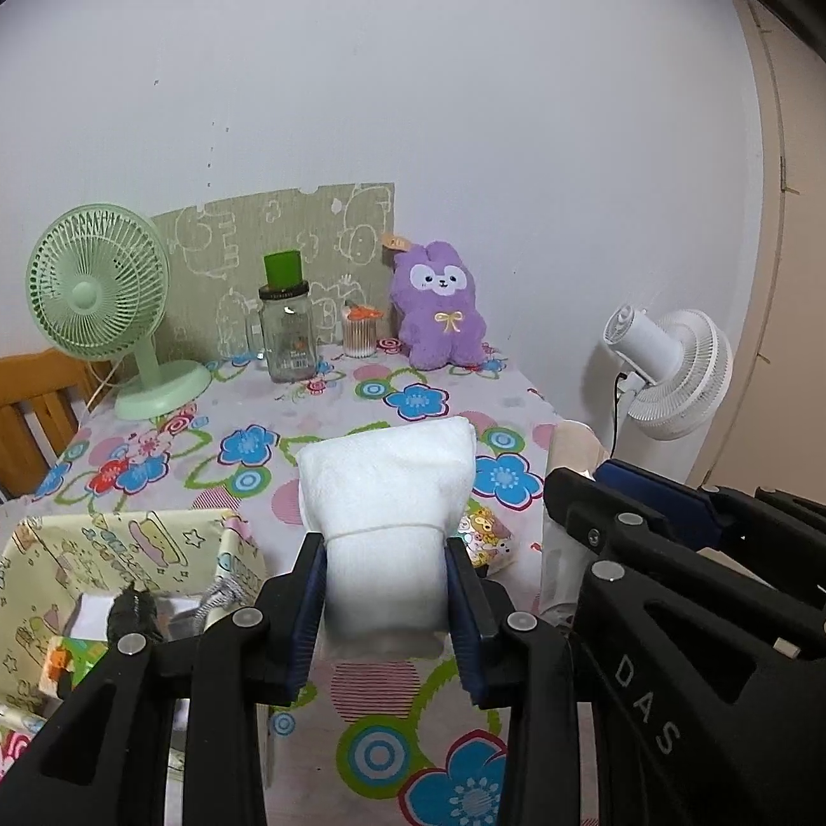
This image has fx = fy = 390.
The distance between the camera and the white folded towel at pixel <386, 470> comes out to 123 mm.
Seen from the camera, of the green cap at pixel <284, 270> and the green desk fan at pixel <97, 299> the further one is the green cap.
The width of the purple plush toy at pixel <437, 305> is 135 mm.
